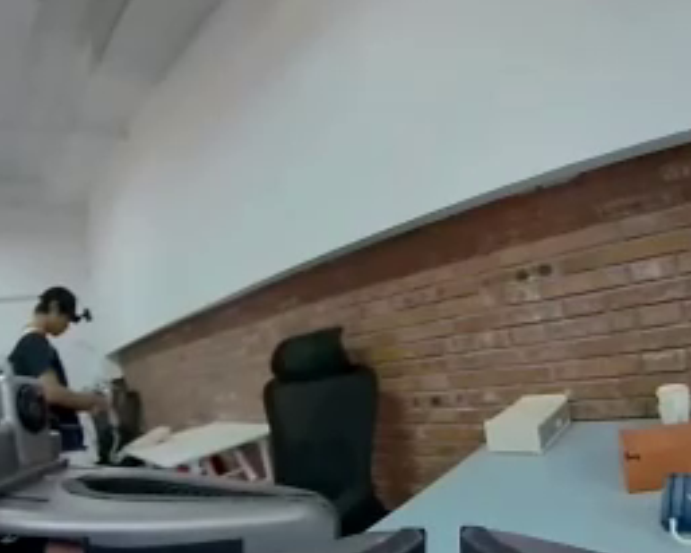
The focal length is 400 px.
What is the distance between the camera and the spot at column 461, row 151?
(A) 402.8 cm
(B) 108.5 cm
(C) 209.1 cm
Answer: B
Is the distance from the camera to the spot at column 498, row 269 greater than the distance to the spot at column 192, row 280?
(A) No
(B) Yes
Answer: A
what is distance of the spot at column 479, row 414 to the camera
(A) 117.7 cm
(B) 67.0 cm
Answer: A
The spot at column 600, row 218 is how far from the camera?
(A) 92.3 cm
(B) 55.4 cm
Answer: A
Which is nearer in depth, the spot at column 213, row 261 or the spot at column 590, row 318?
(A) the spot at column 590, row 318
(B) the spot at column 213, row 261
Answer: A
Quick check: how far is the spot at column 600, row 218 from the spot at column 590, row 318?
(A) 12.6 cm
(B) 6.0 cm
(C) 26.7 cm
Answer: C
